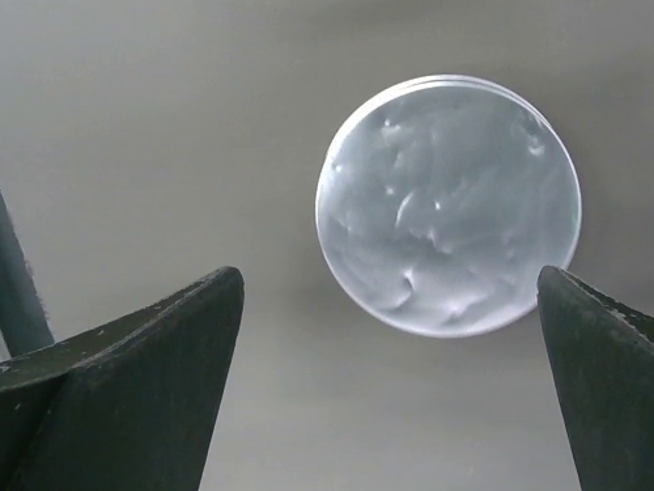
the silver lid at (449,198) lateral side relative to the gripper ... right
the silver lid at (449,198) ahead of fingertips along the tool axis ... 1.1 in
